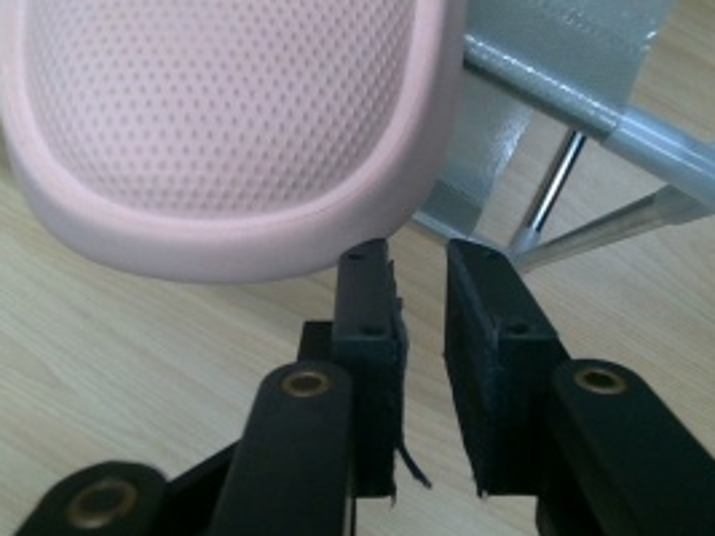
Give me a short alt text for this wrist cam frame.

Black gripper beside a pink perforated object

How much distance separates the camera from point (432,448)?

12.1 inches

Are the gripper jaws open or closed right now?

Open, with a gap between them

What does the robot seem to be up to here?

It looks like it's moving in near a pink object with a dimpled surface, maybe to pick it up.

What distance separates point (4,534) from the camera?

12.0 inches

Please compute the straight-line distance between point (199,124) and the point @ (228,87).

0.4 inches

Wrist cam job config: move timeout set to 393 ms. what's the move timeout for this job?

The move timeout is 393 ms.

Say the depth of the point @ (228,87).

4.3 inches

